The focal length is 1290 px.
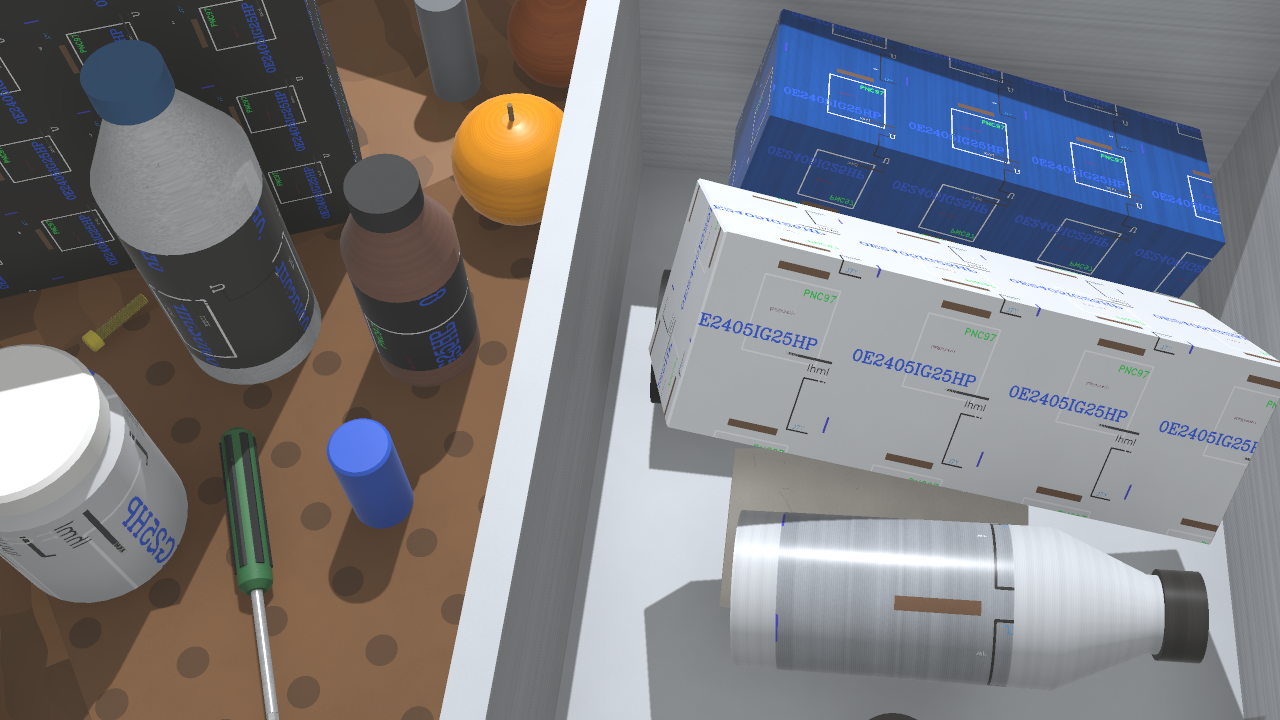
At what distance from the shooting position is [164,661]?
0.539 m

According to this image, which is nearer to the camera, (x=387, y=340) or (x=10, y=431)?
(x=10, y=431)

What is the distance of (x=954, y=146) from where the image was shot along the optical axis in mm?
514

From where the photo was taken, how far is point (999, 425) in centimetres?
43.1

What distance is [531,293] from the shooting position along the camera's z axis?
42.6cm

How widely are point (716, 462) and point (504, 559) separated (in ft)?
0.700

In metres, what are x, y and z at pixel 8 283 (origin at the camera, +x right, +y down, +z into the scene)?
(-0.306, -0.037, 0.624)

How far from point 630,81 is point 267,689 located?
0.296 m

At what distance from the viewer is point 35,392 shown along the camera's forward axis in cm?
48.6

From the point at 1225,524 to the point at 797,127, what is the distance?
257 mm

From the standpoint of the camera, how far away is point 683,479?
1.884 feet

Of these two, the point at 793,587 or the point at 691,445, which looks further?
the point at 691,445

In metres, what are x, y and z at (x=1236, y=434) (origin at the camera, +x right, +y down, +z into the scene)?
(0.203, 0.025, 0.440)

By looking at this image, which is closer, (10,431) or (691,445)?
(10,431)

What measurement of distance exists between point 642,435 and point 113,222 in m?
0.239

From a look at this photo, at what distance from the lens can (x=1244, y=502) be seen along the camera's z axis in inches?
21.22

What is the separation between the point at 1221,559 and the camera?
55.1 centimetres
